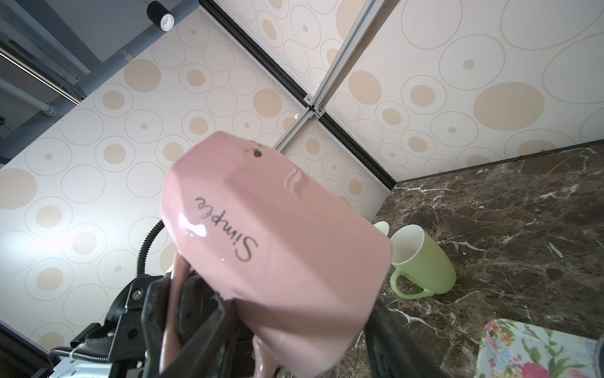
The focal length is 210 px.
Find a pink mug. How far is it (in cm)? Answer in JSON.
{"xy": [282, 248], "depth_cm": 8.3}
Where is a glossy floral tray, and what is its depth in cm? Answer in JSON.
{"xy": [523, 351], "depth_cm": 25.2}
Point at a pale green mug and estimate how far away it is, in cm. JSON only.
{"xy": [420, 260], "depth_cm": 35.0}
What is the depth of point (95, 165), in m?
0.621
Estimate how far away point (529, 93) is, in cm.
37.8
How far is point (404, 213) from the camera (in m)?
0.634
